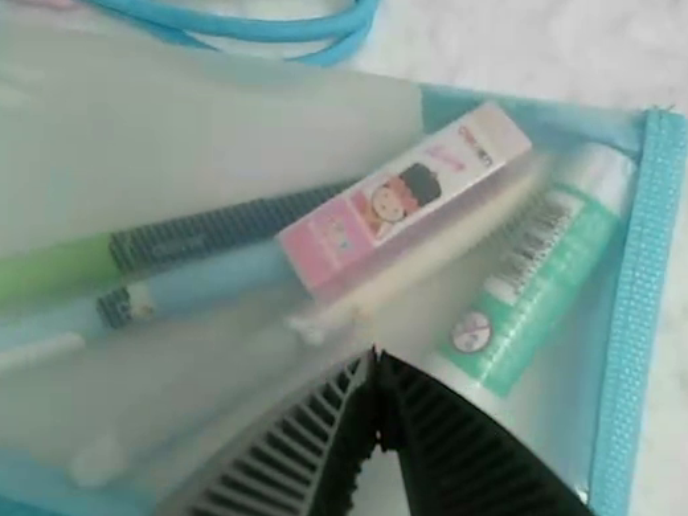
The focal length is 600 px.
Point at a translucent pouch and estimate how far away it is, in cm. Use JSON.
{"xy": [147, 134], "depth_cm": 18.4}
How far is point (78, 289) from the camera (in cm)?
17.0
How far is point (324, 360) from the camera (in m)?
0.159
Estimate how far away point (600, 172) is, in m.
0.157
